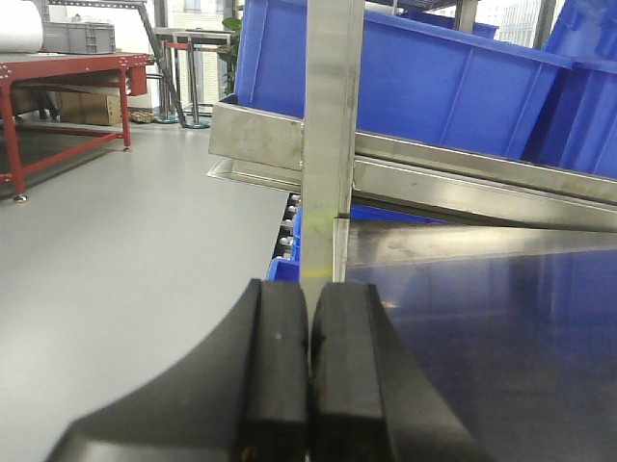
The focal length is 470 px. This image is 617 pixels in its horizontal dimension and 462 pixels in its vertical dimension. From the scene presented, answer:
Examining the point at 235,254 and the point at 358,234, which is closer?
the point at 358,234

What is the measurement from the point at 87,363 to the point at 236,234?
3.526 ft

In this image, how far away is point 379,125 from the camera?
0.706 m

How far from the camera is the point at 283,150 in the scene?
2.072ft

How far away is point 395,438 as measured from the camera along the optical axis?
6.6cm

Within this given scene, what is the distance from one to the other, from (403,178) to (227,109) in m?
0.245

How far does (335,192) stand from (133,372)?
110.4cm

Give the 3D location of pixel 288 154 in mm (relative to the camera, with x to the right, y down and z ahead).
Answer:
(-12, -74, 632)

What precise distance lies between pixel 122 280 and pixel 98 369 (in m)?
0.529

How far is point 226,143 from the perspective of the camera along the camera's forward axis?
2.074 feet

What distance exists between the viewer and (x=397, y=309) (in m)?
0.390

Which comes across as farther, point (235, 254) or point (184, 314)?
point (235, 254)

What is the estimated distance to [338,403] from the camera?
0.076 metres

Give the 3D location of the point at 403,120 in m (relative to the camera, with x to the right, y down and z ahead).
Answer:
(0.156, -0.132, 0.703)

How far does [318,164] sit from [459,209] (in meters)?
0.193

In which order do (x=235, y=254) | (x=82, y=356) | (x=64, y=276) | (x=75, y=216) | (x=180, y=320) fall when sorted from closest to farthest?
1. (x=82, y=356)
2. (x=180, y=320)
3. (x=64, y=276)
4. (x=235, y=254)
5. (x=75, y=216)

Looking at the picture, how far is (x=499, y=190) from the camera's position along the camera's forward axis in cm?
60.9

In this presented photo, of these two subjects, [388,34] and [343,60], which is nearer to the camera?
[343,60]

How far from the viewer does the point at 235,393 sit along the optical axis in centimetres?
7.3

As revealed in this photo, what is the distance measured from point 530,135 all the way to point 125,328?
137.8 centimetres

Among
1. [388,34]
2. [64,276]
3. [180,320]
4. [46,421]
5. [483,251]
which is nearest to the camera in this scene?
[483,251]

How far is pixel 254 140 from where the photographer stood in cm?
63.0

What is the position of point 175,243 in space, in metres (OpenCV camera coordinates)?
(-0.578, 0.162, 2.261)
